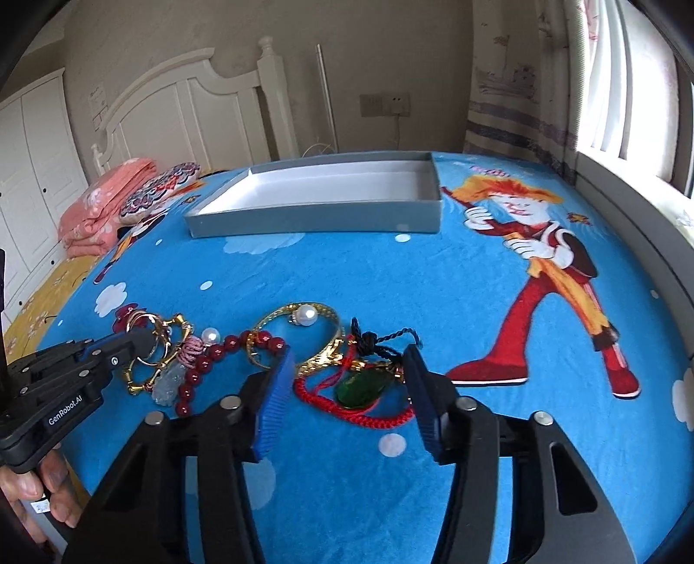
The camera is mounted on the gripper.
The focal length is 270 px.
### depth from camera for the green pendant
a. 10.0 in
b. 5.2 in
b

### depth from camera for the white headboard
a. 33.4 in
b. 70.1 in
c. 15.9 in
a

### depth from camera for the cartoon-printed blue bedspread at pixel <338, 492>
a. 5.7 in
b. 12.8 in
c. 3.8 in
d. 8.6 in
c

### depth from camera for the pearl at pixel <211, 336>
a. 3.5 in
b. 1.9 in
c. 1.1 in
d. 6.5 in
d

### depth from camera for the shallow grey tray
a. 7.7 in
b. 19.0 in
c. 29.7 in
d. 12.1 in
d

